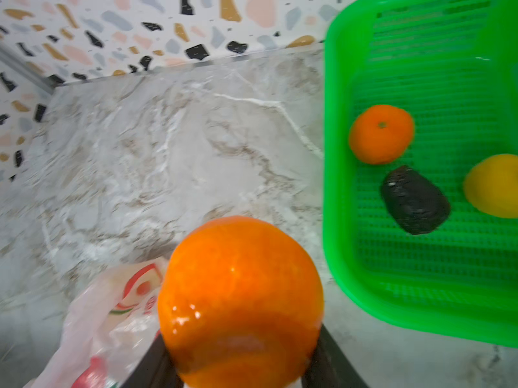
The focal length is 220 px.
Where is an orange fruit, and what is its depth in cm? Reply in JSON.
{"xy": [240, 301], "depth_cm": 6.1}
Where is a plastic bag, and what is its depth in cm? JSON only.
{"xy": [111, 326], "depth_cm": 23.5}
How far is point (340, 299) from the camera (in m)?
0.279
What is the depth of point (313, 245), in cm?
30.9
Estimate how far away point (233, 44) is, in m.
0.478
